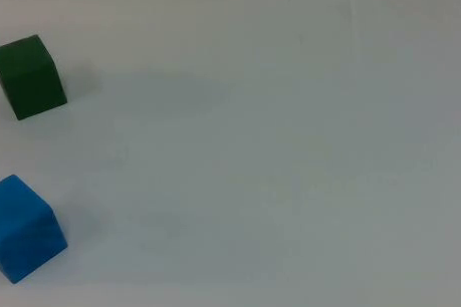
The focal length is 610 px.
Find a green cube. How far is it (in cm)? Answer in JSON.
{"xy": [22, 63], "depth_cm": 55.2}
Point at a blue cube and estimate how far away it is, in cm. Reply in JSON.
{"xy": [13, 226], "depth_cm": 43.6}
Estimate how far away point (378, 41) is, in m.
0.646
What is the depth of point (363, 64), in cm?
62.2
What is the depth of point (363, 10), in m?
0.683
